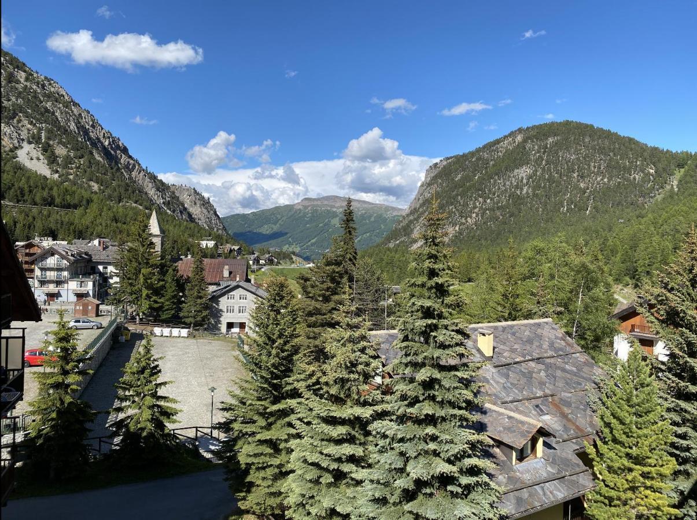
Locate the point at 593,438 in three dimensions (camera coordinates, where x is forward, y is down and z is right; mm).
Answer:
(17953, 7254, 9915)

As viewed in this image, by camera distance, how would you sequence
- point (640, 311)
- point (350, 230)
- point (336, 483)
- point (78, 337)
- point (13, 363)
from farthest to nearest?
1. point (78, 337)
2. point (350, 230)
3. point (640, 311)
4. point (336, 483)
5. point (13, 363)

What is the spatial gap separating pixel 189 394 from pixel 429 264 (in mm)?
29275

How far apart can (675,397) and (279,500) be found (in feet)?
52.5

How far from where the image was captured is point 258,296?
66750mm

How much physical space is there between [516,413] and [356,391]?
20.9 feet

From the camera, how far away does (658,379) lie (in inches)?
704

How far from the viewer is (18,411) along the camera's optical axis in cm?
2745

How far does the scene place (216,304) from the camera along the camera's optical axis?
6675cm

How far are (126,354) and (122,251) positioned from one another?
2640cm

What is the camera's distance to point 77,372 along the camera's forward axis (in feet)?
67.9

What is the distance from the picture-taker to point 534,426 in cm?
1534

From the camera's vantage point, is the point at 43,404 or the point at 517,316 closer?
the point at 43,404

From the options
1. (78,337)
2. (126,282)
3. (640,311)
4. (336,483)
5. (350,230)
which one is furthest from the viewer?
(126,282)

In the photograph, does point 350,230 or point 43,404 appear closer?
point 43,404

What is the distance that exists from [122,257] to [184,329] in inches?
565

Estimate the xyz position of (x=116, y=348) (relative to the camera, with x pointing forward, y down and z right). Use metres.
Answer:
(47.88, 9.59, -25.06)

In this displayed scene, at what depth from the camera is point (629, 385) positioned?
1550 centimetres

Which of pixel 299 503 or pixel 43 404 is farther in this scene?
pixel 43 404

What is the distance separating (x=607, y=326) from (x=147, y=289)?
53.9 meters

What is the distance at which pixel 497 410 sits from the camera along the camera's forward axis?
53.7ft

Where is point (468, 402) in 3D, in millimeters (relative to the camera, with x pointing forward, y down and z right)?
(12789, 4116, 3473)

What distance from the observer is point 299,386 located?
1664cm
